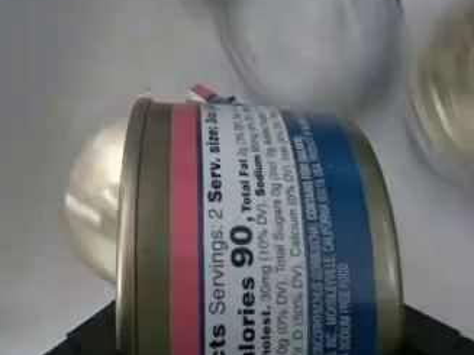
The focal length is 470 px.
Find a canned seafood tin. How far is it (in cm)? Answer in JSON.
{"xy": [260, 297], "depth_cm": 7.4}
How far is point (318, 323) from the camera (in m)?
0.074
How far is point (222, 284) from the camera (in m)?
0.073
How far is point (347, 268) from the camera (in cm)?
7.6
